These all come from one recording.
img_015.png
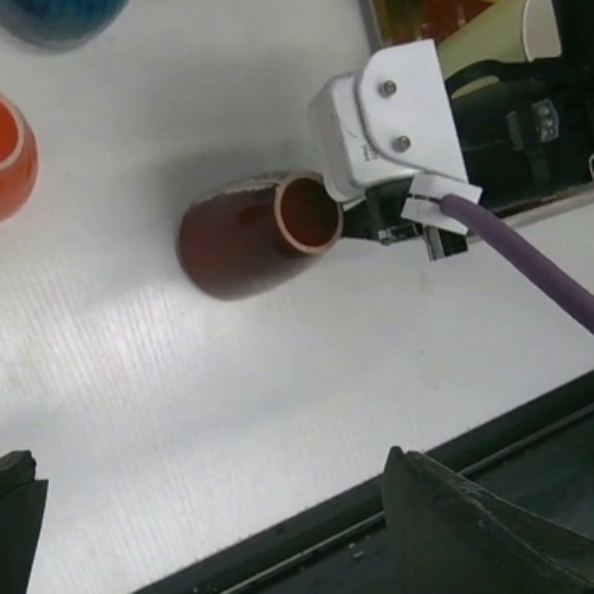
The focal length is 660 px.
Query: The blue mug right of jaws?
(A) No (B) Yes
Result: (A)
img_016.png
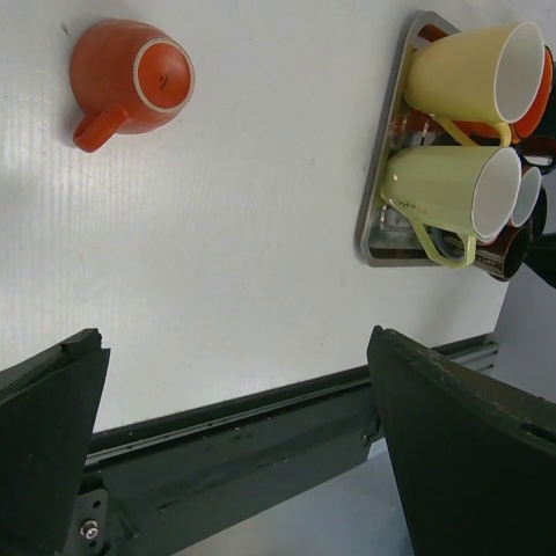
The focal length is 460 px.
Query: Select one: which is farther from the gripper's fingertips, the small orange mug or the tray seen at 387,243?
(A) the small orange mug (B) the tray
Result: (B)
